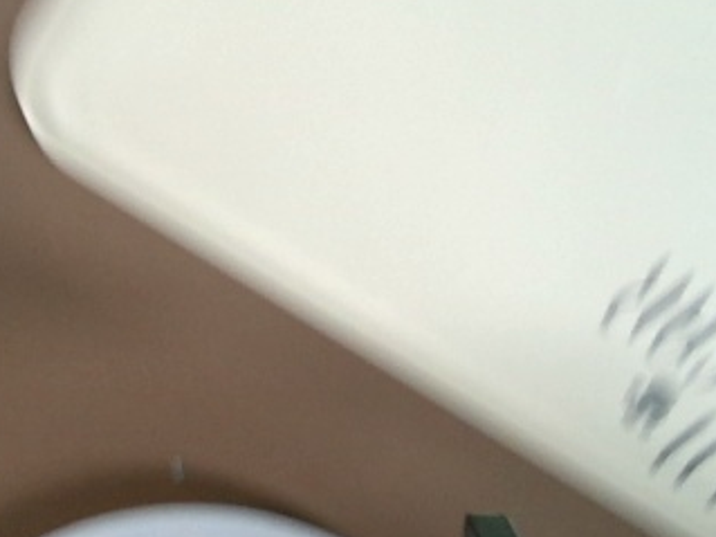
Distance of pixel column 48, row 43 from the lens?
About 285 millimetres from the camera.
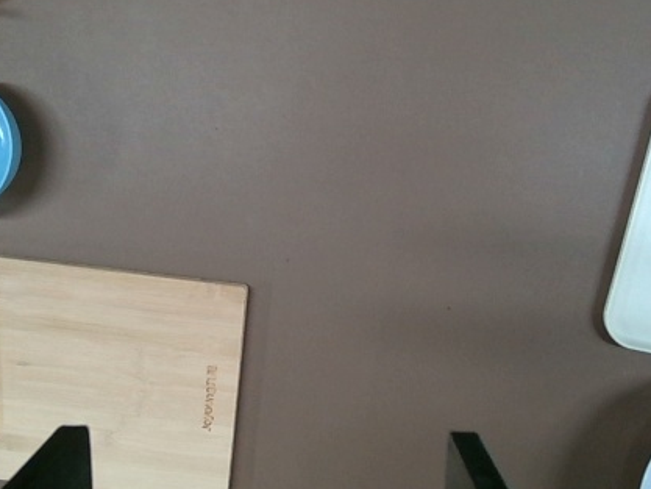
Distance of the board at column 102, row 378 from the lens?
About 612 millimetres from the camera.
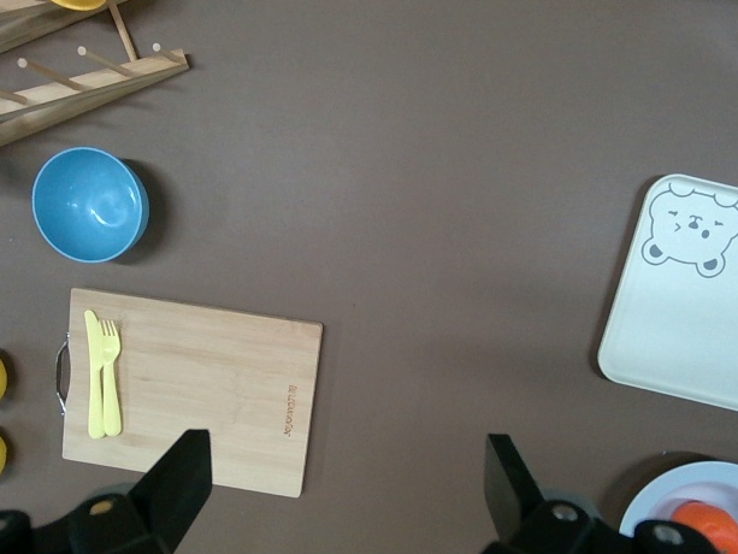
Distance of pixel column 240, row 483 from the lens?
About 625 millimetres from the camera.
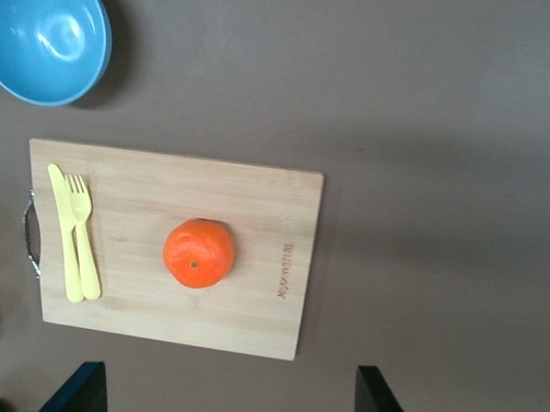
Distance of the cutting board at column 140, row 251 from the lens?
About 497 millimetres from the camera.
